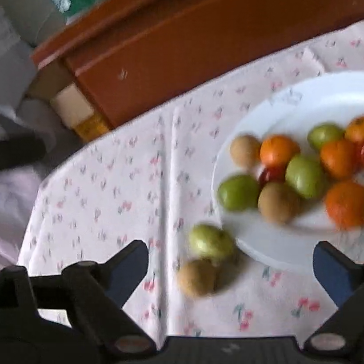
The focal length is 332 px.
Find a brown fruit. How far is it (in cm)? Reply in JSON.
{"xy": [197, 277], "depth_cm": 21.5}
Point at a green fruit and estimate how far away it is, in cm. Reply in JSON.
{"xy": [211, 242], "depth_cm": 22.9}
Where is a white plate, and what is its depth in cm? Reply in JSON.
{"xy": [323, 96], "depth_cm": 30.6}
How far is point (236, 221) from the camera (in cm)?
24.5
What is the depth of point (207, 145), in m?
0.345
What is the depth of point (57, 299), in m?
0.079
